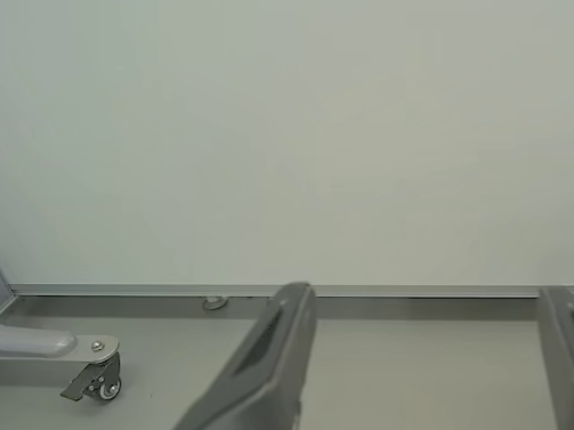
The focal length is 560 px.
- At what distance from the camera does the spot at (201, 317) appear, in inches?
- 36.0 inches.
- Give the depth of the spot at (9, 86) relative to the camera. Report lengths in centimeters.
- 74.8 centimeters.
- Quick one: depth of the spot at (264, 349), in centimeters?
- 9.5 centimeters.
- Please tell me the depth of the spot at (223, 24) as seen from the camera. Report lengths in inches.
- 25.2 inches.
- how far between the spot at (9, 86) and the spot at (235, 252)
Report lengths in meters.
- 0.329 meters.
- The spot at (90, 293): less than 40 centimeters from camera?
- Nope.
